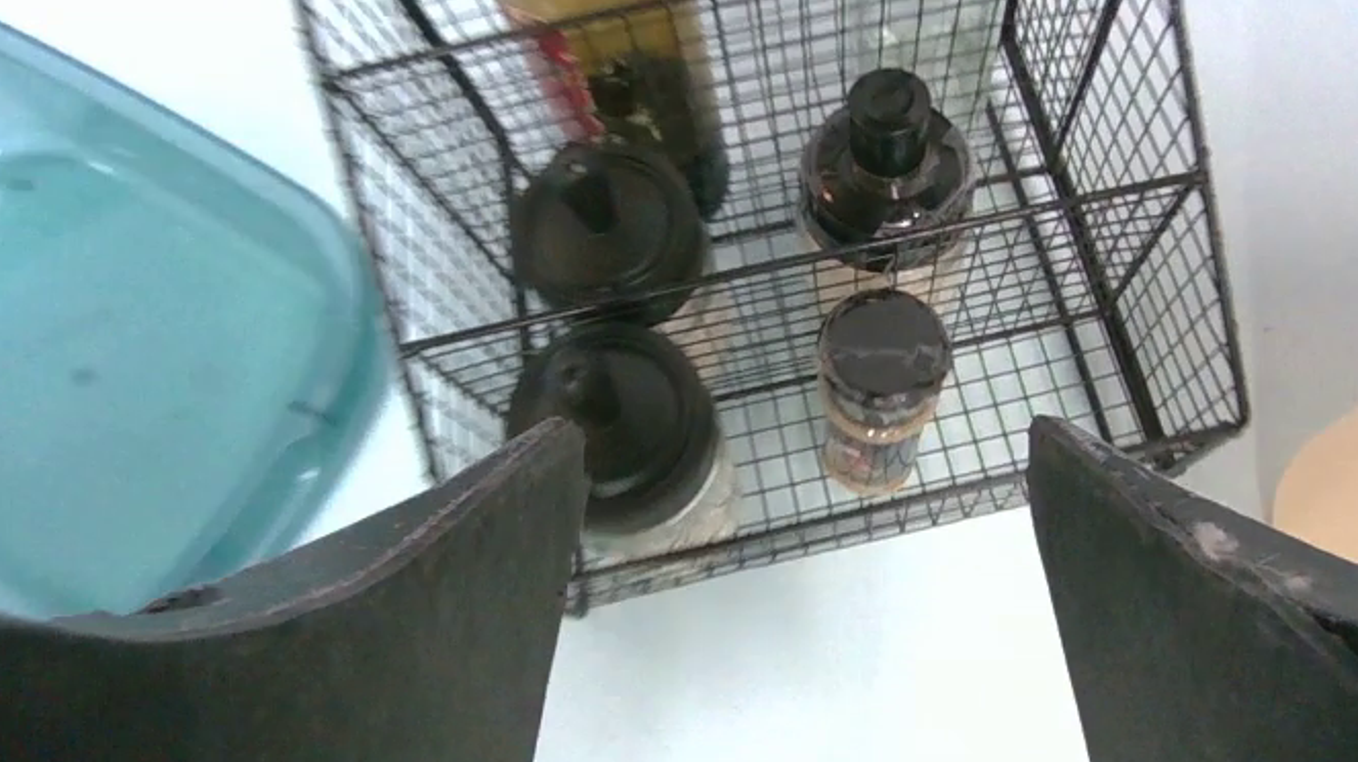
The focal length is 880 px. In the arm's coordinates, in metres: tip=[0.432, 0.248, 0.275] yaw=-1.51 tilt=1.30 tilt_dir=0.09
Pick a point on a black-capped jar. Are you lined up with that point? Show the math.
Black-capped jar: pixel (881, 336)
Going straight down, the gripper lands at: (873, 611)
Error right in the picture: about 0.011 m
Error up in the picture: about 0.065 m
Picture right, in the arm's axes = (cos(yaw), sin(yaw)) = (cos(-1.51), sin(-1.51)) = (0.061, -0.998)
Picture up, in the arm's axes = (-sin(yaw), cos(yaw)) = (0.998, 0.061)
Move = error right * picture right + error up * picture up = 0.011 * (0.061, -0.998) + 0.065 * (0.998, 0.061) = (0.066, -0.007) m
New position = tip + move = (0.432, 0.248) + (0.066, -0.007) = (0.498, 0.241) m
Length of the move = sqrt(0.066^2 + (-0.007)^2) = 0.066 m
Lined up (within 0.02 m)? 0.066 >= 0.02, so no
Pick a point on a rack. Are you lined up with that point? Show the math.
Rack: pixel (1086, 320)
Going straight down, the gripper lands at: (873, 611)
Error right in the picture: about 0.102 m
Error up in the picture: about 0.123 m
Picture right, in the arm's axes = (cos(yaw), sin(yaw)) = (cos(-1.51), sin(-1.51)) = (0.061, -0.998)
Picture up, in the arm's axes = (-sin(yaw), cos(yaw)) = (0.998, 0.061)
Move = error right * picture right + error up * picture up = 0.102 * (0.061, -0.998) + 0.123 * (0.998, 0.061) = (0.129, -0.094) m
New position = tip + move = (0.432, 0.248) + (0.129, -0.094) = (0.561, 0.154) m
Length of the move = sqrt(0.129^2 + (-0.094)^2) = 0.160 m
Lined up (within 0.02 m)? 0.160 >= 0.02, so no
